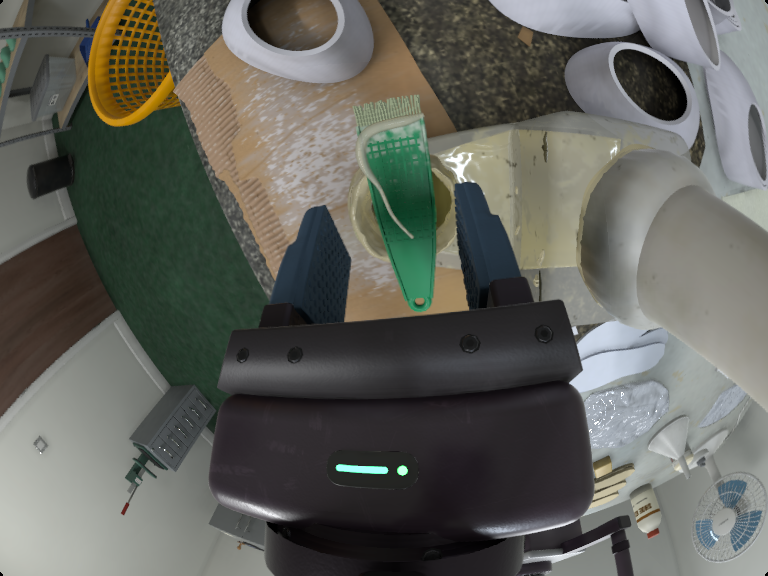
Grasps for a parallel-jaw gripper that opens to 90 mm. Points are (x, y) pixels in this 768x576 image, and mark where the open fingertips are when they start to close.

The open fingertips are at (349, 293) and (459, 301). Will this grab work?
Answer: No

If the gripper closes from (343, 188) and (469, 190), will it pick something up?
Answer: Yes

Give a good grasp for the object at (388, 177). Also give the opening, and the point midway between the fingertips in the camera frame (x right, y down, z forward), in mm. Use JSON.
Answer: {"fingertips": [[369, 217], [452, 208]], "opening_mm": 58, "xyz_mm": [18, -51, 191]}

